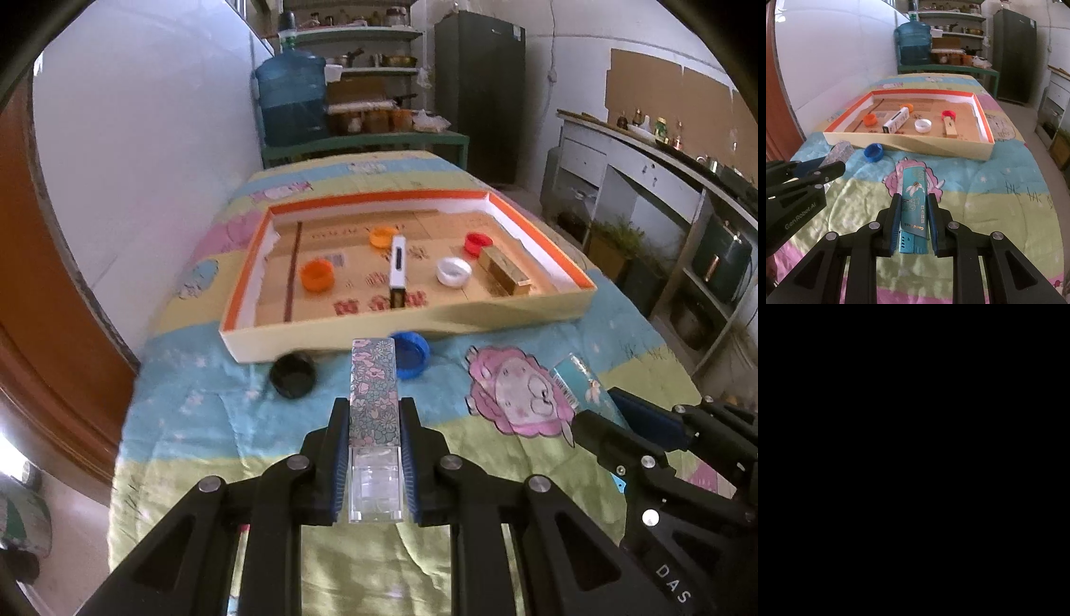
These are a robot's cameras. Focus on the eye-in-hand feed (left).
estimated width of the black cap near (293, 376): 3.0 cm
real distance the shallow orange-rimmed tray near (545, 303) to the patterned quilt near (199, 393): 26.6 cm
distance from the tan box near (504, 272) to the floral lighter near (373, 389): 18.1 cm
